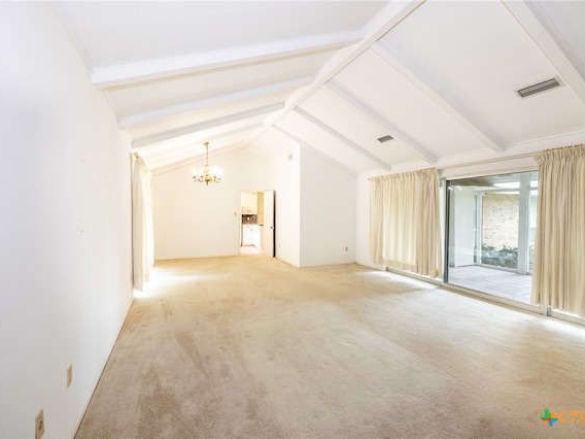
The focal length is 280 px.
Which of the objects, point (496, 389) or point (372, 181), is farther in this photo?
point (372, 181)

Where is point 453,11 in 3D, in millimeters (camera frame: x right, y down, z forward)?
(1360, -1750, 2373)

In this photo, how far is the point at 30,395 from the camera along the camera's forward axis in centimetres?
128

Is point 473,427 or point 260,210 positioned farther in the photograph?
point 260,210

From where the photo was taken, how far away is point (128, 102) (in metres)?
2.86

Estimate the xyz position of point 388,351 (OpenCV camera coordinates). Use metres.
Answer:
(0.93, 1.28, 2.73)

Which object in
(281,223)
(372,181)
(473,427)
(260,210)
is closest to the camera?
(473,427)

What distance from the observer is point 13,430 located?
1.15 m

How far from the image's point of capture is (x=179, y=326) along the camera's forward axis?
336 cm

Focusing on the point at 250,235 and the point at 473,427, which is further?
the point at 250,235

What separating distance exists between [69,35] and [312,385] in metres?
2.83

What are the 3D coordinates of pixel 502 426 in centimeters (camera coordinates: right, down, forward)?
(133, 131, 177)

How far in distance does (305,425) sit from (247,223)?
373 inches

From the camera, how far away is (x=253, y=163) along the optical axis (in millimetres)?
8747

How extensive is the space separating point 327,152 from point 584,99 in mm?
4481

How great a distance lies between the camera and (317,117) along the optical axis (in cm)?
530

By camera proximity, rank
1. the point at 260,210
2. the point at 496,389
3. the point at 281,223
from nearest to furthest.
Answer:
the point at 496,389
the point at 281,223
the point at 260,210

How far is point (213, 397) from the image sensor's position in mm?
2078

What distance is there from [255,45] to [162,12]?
34.1 inches

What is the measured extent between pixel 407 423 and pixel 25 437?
200 centimetres

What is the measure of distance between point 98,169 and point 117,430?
1911 mm

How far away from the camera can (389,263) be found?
602 cm

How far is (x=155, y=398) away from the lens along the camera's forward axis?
2.07 metres
